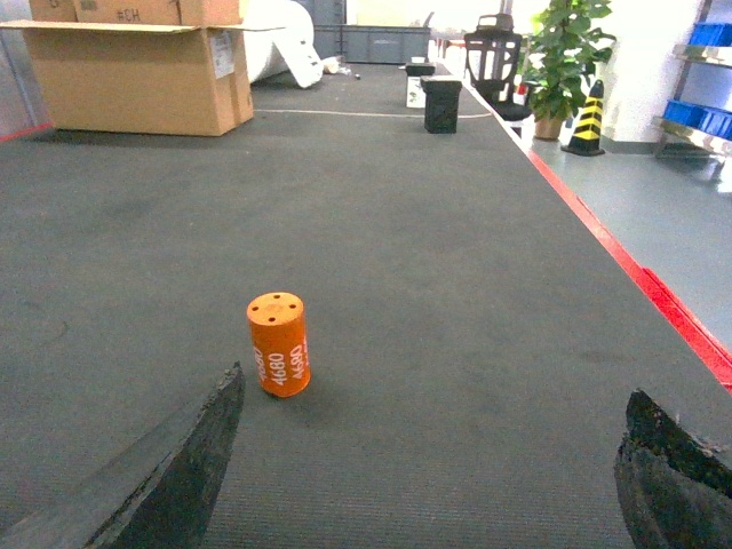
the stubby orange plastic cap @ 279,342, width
It's about 43 mm across.
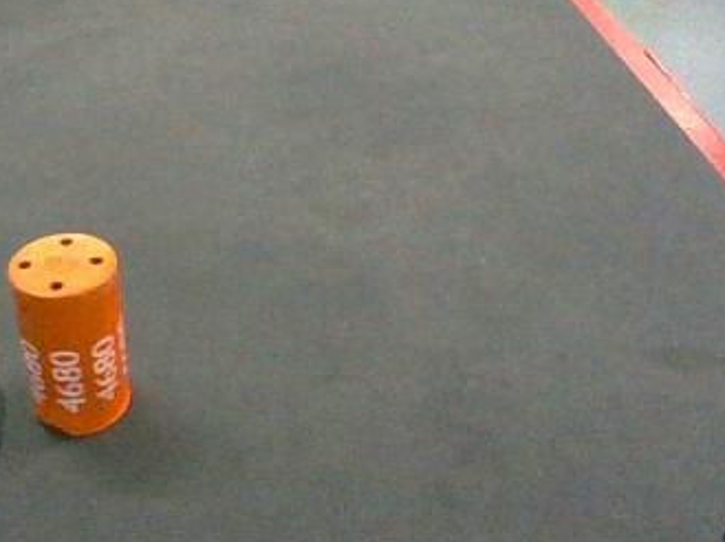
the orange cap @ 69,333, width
It's about 43 mm across.
